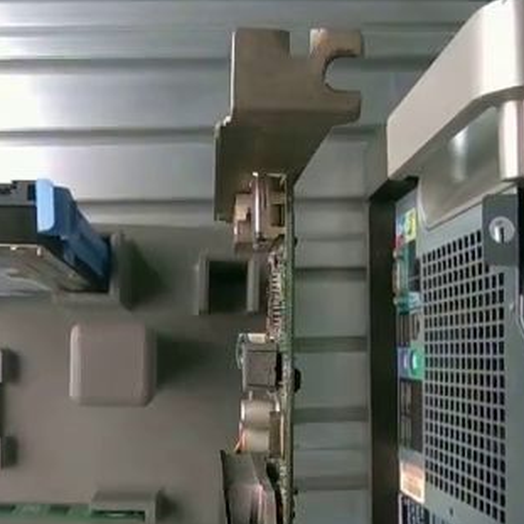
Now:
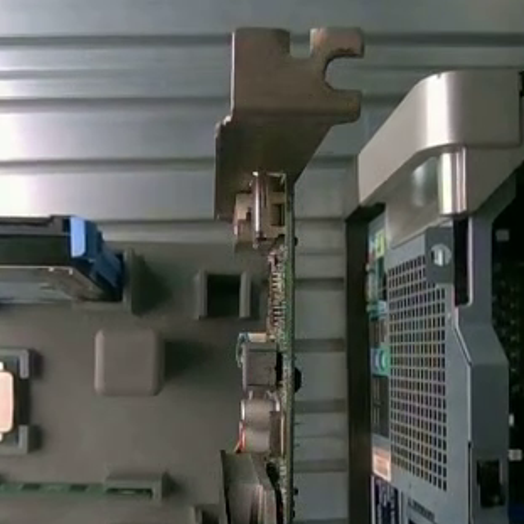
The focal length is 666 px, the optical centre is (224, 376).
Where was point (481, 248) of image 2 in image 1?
out of view
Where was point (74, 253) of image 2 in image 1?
[42, 227]
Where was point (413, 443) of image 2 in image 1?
[456, 461]
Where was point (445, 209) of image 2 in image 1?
[508, 173]
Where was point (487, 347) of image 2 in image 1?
out of view
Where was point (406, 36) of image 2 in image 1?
out of view
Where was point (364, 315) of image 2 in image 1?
[391, 310]
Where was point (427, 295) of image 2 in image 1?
[476, 282]
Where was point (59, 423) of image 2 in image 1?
[38, 435]
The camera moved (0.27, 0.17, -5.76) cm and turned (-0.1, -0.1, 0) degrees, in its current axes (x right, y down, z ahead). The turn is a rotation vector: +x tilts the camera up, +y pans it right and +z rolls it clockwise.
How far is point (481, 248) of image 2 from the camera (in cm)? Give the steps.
Match in image 1: out of view, so can't triangulate
Estimated depth ≈ 28.3 cm
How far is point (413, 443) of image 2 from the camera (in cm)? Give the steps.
Match in image 1: (456, 461)
Lens distortion: small
With the camera's turn undone = (456, 461) rotated by (0.1, 0.1, 0) degrees = (457, 460)
Disparity in x = 457 - 413 = 44 px
Pixels from centre = 457 - 224 = 233 px
Depth = (focal length · move right - pixels from centre · move ahead) / disparity = (666 · 0.27 - 233 · (-5.76)) / 44 = (179.82 - (-1342.08)) / 44 = 1521.9 / 44 = 34.6 cm
